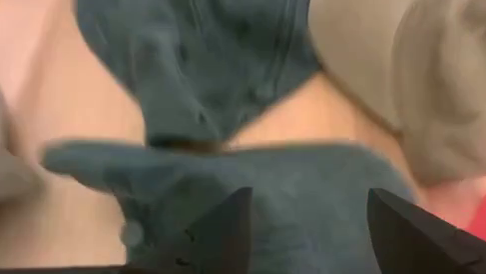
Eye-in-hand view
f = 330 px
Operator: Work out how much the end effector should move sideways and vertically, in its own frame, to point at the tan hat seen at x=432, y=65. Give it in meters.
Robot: right by 0.093 meters, up by 0.029 meters
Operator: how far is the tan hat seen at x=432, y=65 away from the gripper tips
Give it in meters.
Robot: about 0.165 meters
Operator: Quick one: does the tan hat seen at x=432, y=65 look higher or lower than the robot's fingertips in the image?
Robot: higher
